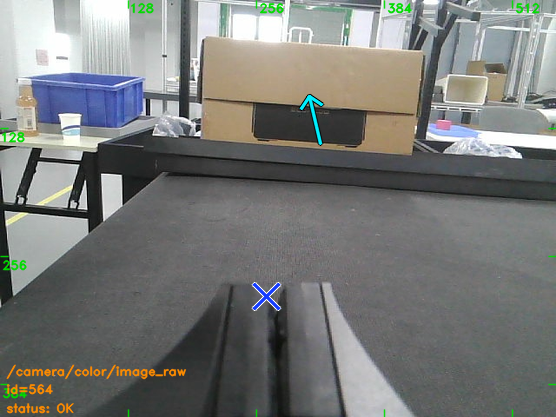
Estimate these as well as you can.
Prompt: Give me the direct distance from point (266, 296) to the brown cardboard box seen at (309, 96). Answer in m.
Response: Just about 0.823 meters.

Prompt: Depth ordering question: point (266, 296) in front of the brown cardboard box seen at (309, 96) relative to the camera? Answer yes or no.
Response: Yes

